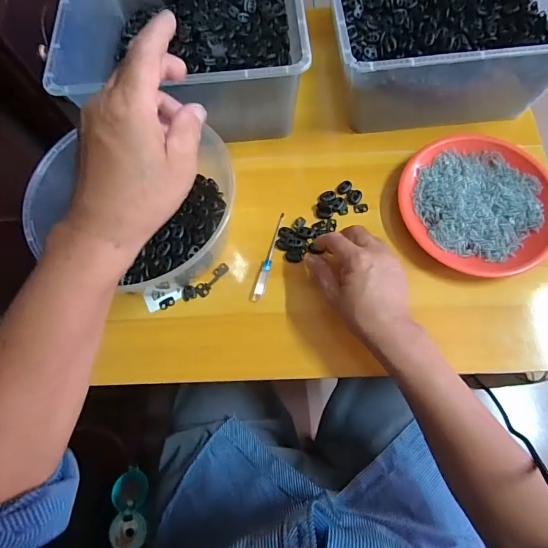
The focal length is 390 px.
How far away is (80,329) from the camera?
0.864ft

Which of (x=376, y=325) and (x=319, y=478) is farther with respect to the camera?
(x=319, y=478)

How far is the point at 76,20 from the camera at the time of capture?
0.488m

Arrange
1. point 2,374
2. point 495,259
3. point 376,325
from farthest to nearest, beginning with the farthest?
1. point 495,259
2. point 376,325
3. point 2,374

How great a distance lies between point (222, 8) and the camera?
0.557 meters

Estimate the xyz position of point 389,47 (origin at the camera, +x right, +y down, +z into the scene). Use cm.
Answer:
(16.9, -33.1, 54.1)

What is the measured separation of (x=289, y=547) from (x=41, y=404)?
20.7 centimetres

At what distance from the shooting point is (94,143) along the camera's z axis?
0.239 m

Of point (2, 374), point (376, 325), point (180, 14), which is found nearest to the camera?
point (2, 374)

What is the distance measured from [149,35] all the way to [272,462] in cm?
48.3

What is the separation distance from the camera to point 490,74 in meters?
0.456

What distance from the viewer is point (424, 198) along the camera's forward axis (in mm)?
487

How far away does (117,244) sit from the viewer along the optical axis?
0.825 ft

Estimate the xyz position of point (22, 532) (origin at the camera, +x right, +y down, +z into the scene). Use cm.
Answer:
(-15.4, 15.8, 26.1)

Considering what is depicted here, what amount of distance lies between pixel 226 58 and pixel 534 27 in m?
0.416

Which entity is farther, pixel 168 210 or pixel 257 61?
pixel 257 61

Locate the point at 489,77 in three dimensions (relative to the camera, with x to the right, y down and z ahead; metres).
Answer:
(0.268, -0.246, 0.459)

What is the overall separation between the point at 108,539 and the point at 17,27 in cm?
75.0

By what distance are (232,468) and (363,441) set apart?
173 mm

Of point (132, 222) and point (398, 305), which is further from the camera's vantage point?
point (398, 305)

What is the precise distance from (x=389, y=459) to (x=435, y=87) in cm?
47.1

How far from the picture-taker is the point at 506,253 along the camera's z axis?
1.517 ft

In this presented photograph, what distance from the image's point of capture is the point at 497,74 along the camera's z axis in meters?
0.455
